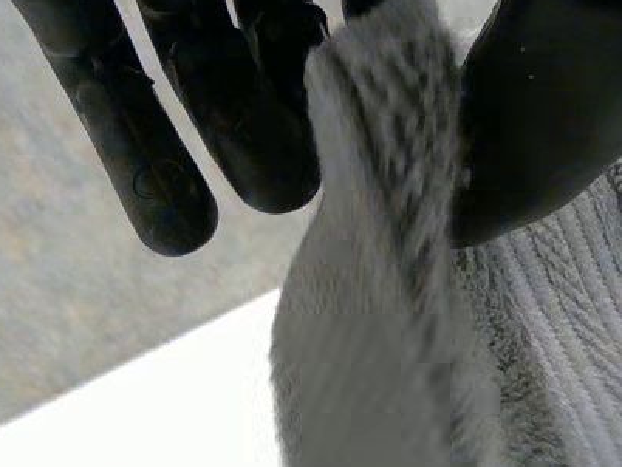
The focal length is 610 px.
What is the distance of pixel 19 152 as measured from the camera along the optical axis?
0.561m

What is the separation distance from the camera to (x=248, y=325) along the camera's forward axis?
59.1 cm

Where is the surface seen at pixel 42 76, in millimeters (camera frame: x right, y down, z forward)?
(-240, -141, 562)

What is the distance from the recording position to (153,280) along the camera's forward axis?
61.4 cm

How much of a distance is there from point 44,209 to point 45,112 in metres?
0.088

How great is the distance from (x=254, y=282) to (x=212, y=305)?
50 millimetres

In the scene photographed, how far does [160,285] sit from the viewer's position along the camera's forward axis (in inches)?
24.28

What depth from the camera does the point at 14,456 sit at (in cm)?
50.2

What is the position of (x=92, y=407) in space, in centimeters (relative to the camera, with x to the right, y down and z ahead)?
(-19.0, 15.2, 54.0)

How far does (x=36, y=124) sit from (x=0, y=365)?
22.2cm

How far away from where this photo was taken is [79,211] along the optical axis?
583mm

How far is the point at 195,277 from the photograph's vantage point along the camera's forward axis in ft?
2.064

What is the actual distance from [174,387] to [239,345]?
0.068 metres

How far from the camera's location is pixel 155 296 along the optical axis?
0.616 m

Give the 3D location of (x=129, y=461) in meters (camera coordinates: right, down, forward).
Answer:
(-0.127, 0.160, 0.431)

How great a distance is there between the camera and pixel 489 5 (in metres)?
0.735
